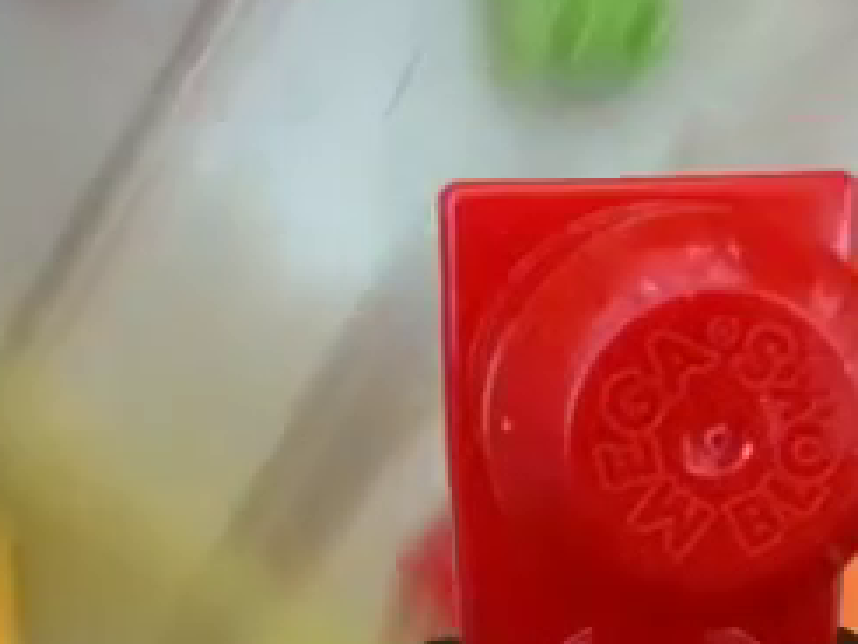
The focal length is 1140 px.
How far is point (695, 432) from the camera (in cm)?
6.8
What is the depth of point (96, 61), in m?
0.22
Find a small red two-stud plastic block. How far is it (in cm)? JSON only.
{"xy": [667, 575], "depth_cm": 7.0}
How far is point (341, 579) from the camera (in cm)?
25.6
